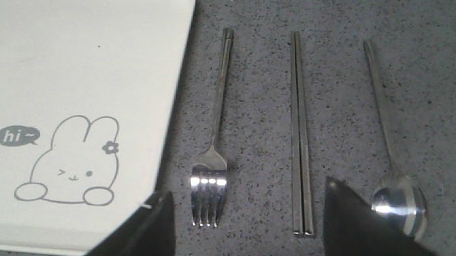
> In a left-right flipped copy of this picture, which side would the spoon located at (399,201) be on relative to the silver fork located at (209,179), left or right?
A. right
B. left
B
> A stop to keep the spoon located at (399,201) from being shoved away by the gripper should go on which side of the spoon located at (399,201), left or right, in the camera's view?
A. left
B. right
B
